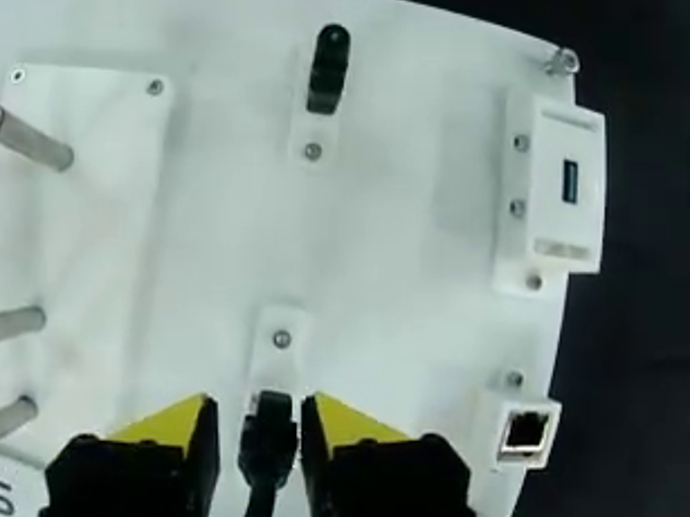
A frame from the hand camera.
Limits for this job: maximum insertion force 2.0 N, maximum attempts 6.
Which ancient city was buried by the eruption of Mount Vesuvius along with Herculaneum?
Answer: Pompeii
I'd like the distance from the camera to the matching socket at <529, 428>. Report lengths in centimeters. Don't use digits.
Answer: thirteen centimetres
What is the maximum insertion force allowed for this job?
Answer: The maximum insertion force is 2.0 N.
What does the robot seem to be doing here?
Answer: It seems to be handling a black cable connector on a white board.
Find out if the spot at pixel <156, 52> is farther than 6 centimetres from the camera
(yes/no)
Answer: yes
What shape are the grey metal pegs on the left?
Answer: Cylindrical rods
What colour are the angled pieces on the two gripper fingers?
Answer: Bright yellow
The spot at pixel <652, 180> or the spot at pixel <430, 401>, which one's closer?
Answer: the spot at pixel <430, 401>
